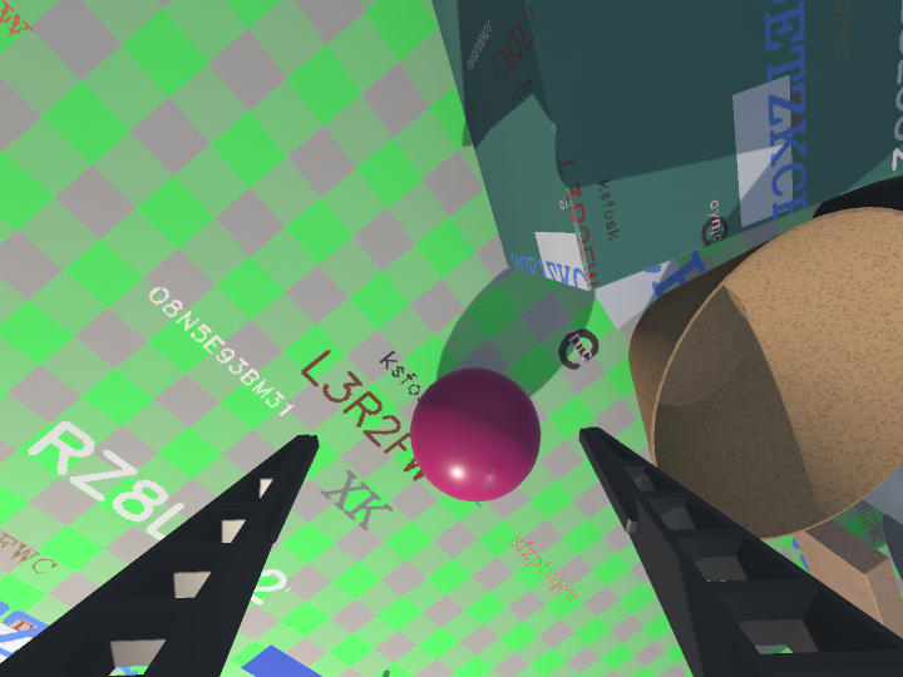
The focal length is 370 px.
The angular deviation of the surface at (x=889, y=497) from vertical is 3°.
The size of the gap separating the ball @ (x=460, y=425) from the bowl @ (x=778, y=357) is 4.0cm.
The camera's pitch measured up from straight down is 19°.
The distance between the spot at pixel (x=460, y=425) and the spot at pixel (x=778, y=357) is 17.8cm.
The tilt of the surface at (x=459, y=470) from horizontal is 23°.
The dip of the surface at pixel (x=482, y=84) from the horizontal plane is 90°.
